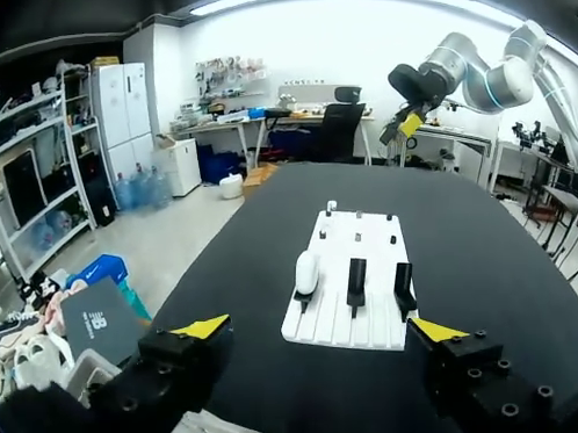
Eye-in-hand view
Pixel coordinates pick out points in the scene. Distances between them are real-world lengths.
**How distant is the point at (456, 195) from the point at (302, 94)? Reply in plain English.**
Straight-line distance, the point at (302, 94) to the point at (456, 195): 2.8 meters.

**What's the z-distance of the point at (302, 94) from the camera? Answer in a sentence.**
The point at (302, 94) has a depth from the camera of 2.9 meters.

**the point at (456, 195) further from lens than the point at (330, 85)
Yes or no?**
no

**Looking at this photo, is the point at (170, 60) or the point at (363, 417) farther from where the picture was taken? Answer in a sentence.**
Checking the point at (170, 60) against the point at (363, 417), the farther from the camera turns out to be the point at (170, 60).

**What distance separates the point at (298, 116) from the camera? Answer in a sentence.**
The point at (298, 116) lies at roughly 2.6 meters from the camera.

